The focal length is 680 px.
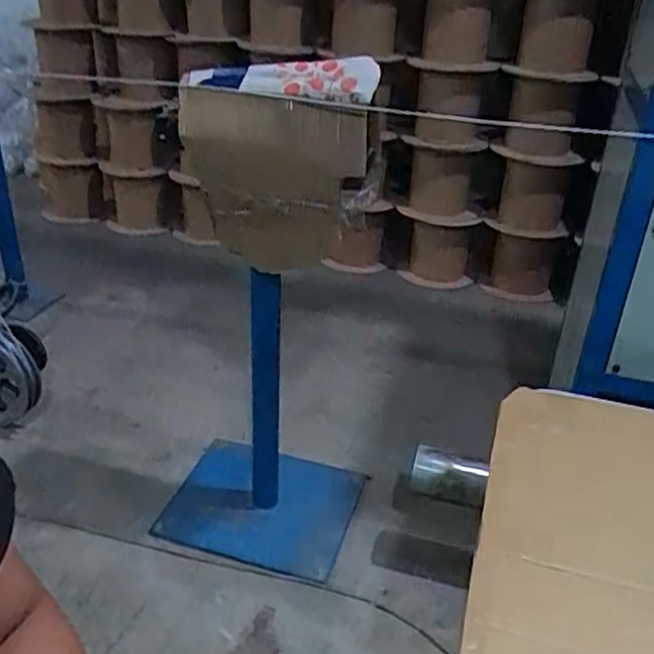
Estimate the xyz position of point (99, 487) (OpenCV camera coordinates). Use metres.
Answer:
(-0.616, 0.435, 1.836)

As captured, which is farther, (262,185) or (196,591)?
(196,591)

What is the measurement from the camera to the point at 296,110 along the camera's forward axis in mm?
1147

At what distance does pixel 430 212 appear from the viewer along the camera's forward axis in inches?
109.95

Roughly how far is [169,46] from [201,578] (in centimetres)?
183.2

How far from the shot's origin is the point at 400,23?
197.5 cm

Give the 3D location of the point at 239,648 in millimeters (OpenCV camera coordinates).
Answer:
(-179, 660, 1391)

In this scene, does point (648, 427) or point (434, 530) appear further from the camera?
point (434, 530)

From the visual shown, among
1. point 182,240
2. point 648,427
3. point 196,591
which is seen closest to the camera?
point 648,427

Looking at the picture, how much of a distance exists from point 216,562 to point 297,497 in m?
0.28

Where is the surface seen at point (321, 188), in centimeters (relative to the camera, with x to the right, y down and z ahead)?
(-1.1, -24.9, 121.7)

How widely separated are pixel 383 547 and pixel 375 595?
0.16 meters

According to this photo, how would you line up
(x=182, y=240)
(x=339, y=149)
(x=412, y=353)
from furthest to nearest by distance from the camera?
(x=182, y=240)
(x=412, y=353)
(x=339, y=149)

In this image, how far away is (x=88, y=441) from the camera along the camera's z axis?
1.91m

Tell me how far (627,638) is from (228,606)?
1.05 metres

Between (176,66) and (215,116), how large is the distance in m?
1.47

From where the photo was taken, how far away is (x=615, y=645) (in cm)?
60.1

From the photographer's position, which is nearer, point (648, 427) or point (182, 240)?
point (648, 427)

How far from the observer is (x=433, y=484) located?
1.49m

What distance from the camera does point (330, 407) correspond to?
209.7 cm

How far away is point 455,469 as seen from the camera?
1.46 metres

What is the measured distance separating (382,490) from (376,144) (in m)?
0.96

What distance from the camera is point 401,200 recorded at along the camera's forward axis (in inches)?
112.14
